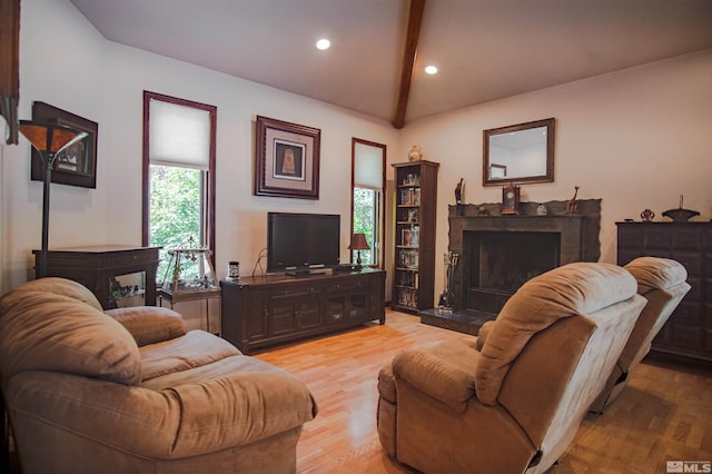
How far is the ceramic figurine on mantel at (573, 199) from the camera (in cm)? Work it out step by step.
Edge pixels: (575, 186), (571, 213)
Actual size ≈ 32.0 cm
Apparent size = √((575 - 571)² + (213 - 186)²) = 27 px
Focal length ≈ 390 px
Depth = focal length · actual size / apparent size = 390 · 32.0 / 27 = 462.2 cm
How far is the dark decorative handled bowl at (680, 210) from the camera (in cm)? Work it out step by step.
Edge pixels: (662, 215), (683, 195)
Actual size ≈ 28.1 cm
Apparent size = √((683 - 662)² + (215 - 195)²) = 29 px
Depth = focal length · actual size / apparent size = 390 · 28.1 / 29 = 377.9 cm
